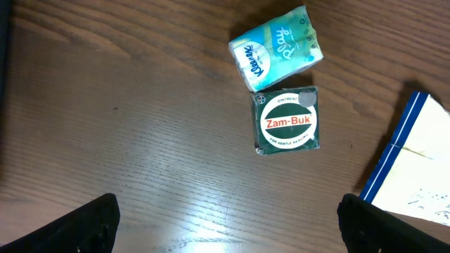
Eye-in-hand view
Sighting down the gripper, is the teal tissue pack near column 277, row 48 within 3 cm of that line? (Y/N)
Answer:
N
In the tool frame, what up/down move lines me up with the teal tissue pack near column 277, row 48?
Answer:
46 mm up
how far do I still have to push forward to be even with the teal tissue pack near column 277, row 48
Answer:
141 mm
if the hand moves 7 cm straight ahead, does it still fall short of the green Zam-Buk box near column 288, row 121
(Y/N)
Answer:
Y
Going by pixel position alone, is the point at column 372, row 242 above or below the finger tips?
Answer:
below
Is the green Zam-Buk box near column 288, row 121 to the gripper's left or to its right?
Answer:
right
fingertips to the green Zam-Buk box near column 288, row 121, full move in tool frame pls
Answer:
61 mm to the right, 21 mm down, 133 mm forward
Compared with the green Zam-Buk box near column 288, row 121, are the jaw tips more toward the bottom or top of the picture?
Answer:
bottom
